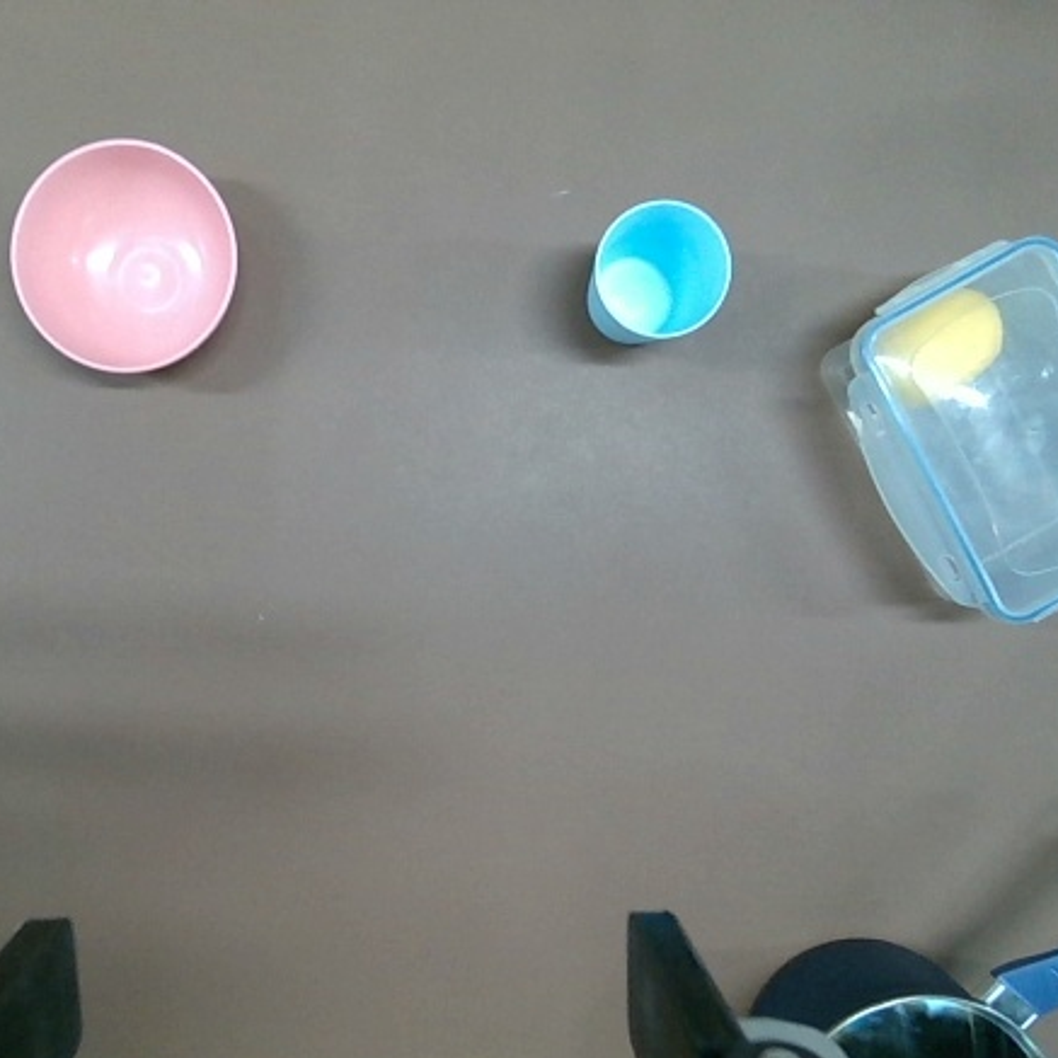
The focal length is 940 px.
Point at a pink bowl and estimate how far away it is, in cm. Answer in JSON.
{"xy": [124, 255], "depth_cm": 58.2}
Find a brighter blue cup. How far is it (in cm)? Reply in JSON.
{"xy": [662, 260], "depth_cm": 58.2}
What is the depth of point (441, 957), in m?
0.641
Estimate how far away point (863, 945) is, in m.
0.631
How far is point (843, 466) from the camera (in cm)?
60.9
